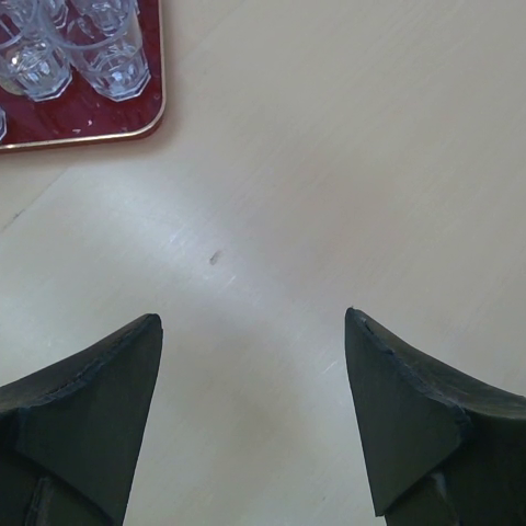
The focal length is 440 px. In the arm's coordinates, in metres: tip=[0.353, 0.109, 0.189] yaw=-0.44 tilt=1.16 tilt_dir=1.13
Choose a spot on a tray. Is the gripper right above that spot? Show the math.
Tray: pixel (81, 117)
Going straight down, the gripper lands at: (261, 358)
Error right in the image ≈ -0.140 m
Error up in the image ≈ 0.186 m
Image right, in the arm's axes = (cos(yaw), sin(yaw)) = (cos(-0.44), sin(-0.44)) = (0.905, -0.426)
Image up, in the arm's axes = (-sin(yaw), cos(yaw)) = (0.426, 0.905)
Move = error right × image right + error up × image up = -0.140 × (0.905, -0.426) + 0.186 × (0.426, 0.905) = (-0.047, 0.228) m
Goal = tip + move = (0.353, 0.109) + (-0.047, 0.228) = (0.306, 0.337) m
Distance to move = √((-0.047)² + 0.228²) = 0.233 m
Lined up (within 0.02 m)? 0.233 ≥ 0.02, so no
